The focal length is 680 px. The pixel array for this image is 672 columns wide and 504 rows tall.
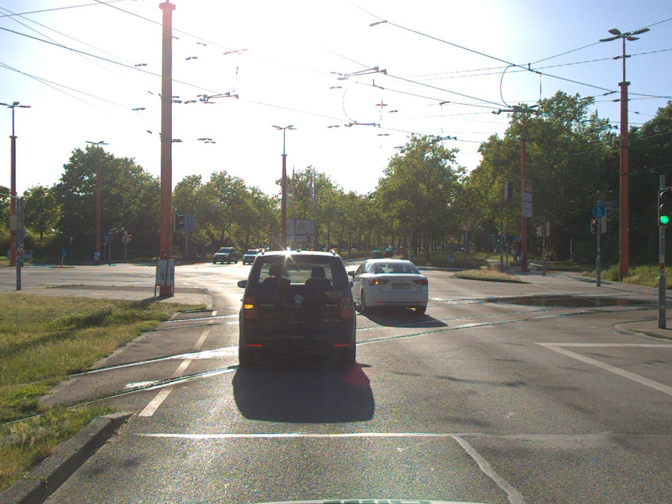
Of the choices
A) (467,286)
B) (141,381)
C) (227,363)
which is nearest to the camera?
(141,381)

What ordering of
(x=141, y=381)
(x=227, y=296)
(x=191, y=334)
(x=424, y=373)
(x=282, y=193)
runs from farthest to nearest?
(x=282, y=193) > (x=227, y=296) > (x=191, y=334) > (x=424, y=373) > (x=141, y=381)

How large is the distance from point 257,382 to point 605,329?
1039 cm

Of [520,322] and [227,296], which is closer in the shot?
[520,322]

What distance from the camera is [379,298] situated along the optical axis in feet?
58.1

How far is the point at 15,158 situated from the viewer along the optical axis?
55567 mm

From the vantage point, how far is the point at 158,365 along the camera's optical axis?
9.95 meters

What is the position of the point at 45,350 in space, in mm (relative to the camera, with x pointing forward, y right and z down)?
(10464, -4458, 1437)

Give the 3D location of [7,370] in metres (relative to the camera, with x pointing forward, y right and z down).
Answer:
(8.71, -4.20, 1.44)

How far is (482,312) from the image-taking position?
780 inches

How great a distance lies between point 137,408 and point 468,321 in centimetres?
1172

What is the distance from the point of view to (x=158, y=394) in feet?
25.7

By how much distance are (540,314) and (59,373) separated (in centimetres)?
1399

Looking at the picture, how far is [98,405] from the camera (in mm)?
6159

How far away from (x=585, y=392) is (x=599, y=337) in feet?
22.3

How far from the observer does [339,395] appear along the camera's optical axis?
7.79m

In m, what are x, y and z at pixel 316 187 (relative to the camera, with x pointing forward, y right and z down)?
(74.51, -2.19, -6.81)

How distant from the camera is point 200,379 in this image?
29.0 feet

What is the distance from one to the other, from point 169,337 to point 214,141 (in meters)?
12.4

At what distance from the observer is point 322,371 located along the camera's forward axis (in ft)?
30.9

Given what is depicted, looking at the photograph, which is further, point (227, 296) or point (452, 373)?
point (227, 296)

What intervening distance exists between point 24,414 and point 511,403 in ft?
16.6

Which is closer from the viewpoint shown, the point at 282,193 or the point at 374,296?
the point at 374,296
